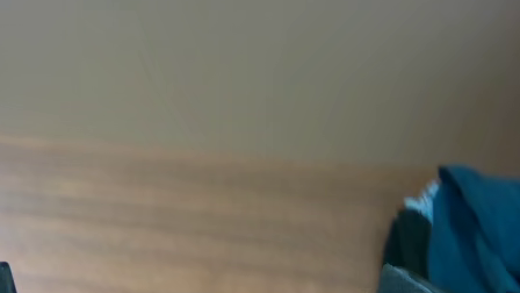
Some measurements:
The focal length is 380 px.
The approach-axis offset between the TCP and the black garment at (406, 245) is 235 millimetres.
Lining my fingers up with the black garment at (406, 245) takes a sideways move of 205 millimetres to the right.
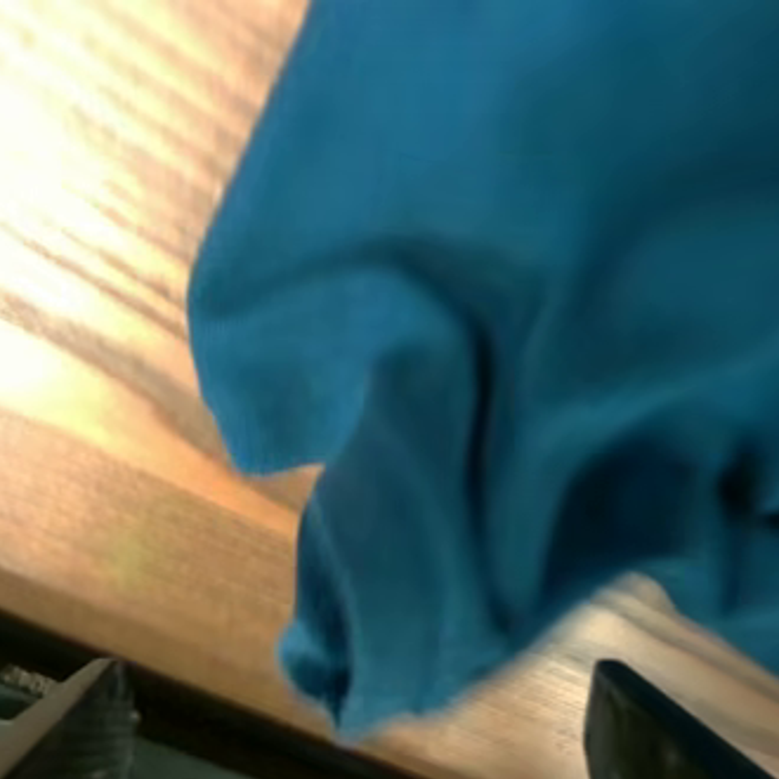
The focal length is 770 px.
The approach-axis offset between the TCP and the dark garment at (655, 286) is 107 millimetres.
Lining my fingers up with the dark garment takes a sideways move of 69 millimetres to the right.
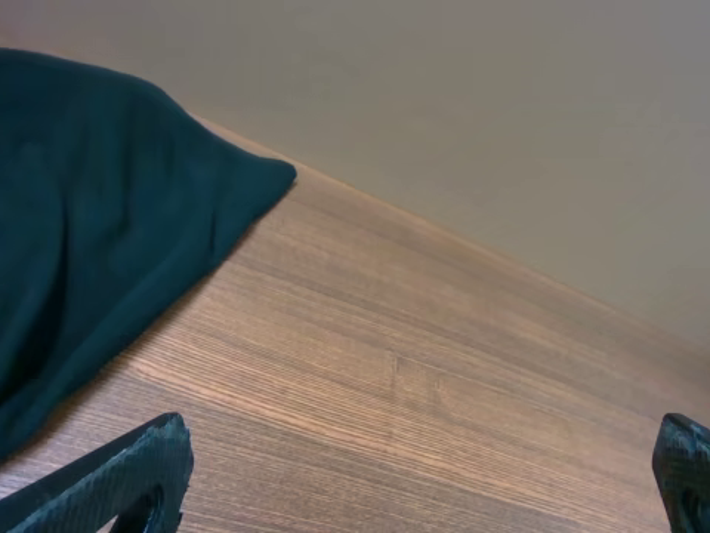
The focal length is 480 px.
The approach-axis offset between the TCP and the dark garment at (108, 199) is 255 millimetres.
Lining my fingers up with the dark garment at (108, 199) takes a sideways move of 227 millimetres to the left.
